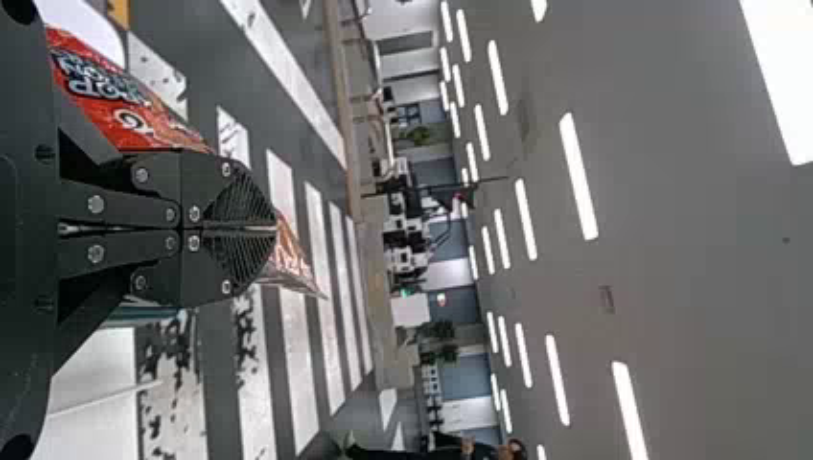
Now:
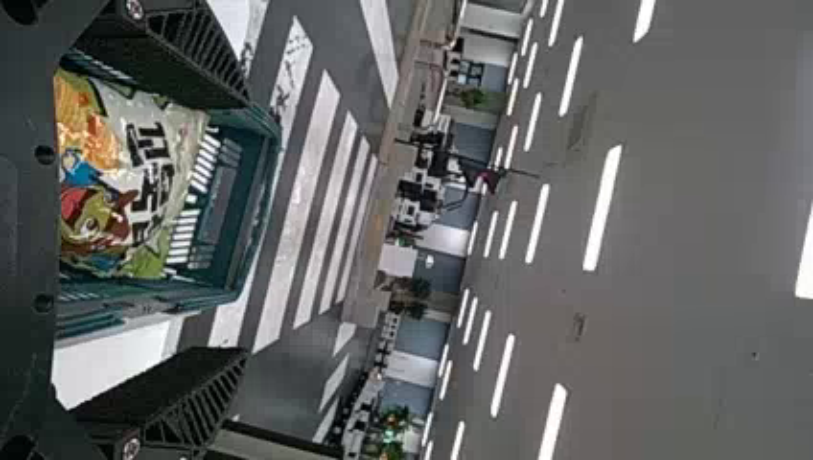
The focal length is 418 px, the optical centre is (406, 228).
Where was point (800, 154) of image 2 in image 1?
[730, 42]
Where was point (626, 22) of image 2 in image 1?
[523, 10]
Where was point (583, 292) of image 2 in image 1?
[597, 261]
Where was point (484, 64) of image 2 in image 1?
[417, 102]
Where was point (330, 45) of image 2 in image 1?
[264, 126]
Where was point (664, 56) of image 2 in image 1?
[570, 21]
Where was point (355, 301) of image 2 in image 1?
[385, 367]
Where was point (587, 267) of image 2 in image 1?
[590, 236]
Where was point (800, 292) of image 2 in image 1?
[794, 160]
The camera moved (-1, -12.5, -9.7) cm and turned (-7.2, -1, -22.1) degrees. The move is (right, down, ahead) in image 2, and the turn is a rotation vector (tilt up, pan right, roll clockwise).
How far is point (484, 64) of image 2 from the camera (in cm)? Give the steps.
Match in image 1: (417, 102)
Lens distortion: small
With the camera's turn undone = (417, 102) rotated by (7.2, 1, 22.1) degrees = (484, 59)
Disparity in y = 59 - 64 = -5 px, too small to triangulate
Estimated depth ≈ 1524.5 cm
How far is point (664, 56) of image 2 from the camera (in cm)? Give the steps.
Match in image 1: (570, 21)
Lens distortion: small
With the camera's turn undone = (570, 21) rotated by (7.2, 1, 22.1) degrees = (670, 37)
Disparity in y = 37 - 56 = -19 px
Pixels from centre = 37 - 228 = -191 px
Depth = (focal length · move down - pixels from centre · move ahead) / disparity = (418 · (-12.5) - (-191) · (-9.7)) / (-19) = (-5225 - 1852.7) / (-19) = -7077.7 / (-19) = 372.5 cm
